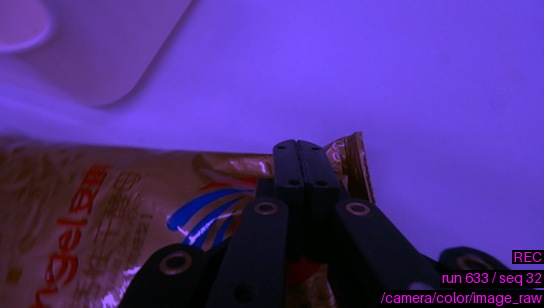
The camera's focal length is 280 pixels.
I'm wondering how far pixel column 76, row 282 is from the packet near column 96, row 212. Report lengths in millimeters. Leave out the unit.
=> 23
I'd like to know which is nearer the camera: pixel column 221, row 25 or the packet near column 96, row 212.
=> packet near column 96, row 212
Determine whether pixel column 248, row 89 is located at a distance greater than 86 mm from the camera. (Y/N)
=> Y
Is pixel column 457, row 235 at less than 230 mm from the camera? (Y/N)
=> Y
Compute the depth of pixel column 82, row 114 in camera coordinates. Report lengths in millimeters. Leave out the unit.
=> 155
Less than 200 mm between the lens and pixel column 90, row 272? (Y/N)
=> Y
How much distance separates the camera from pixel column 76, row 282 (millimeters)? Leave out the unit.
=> 90
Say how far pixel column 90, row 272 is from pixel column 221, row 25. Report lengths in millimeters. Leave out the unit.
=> 144
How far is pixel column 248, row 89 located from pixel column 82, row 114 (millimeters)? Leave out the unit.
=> 95
